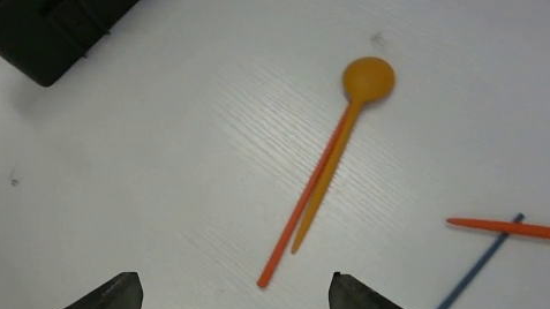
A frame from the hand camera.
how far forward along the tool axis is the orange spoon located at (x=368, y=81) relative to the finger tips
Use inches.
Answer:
9.5 in
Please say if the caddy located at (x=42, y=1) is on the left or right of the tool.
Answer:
left
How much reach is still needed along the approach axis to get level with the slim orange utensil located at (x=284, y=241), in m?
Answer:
0.139 m
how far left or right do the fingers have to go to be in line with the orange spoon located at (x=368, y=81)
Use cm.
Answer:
10.8 cm right
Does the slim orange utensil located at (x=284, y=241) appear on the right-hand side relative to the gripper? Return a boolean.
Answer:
true
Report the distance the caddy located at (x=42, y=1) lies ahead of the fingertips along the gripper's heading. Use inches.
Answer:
11.9 in
